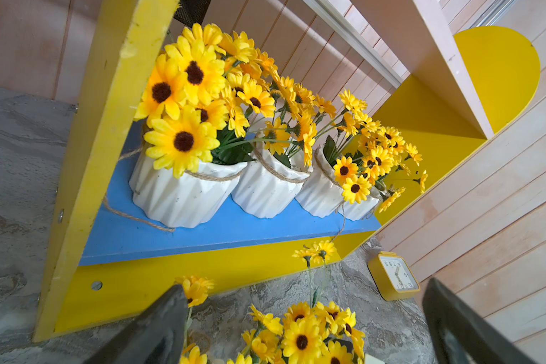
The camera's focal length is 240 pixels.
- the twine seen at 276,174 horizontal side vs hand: Left.
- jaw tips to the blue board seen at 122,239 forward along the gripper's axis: 8.2 centimeters.
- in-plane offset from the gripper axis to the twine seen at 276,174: 3.2 centimeters left, then 5.2 centimeters down.
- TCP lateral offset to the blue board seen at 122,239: 14.8 centimeters left.
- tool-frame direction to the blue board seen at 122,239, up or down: Down.
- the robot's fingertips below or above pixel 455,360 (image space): Above.
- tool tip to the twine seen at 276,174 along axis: 17.0 centimeters.
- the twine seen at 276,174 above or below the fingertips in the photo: Above.
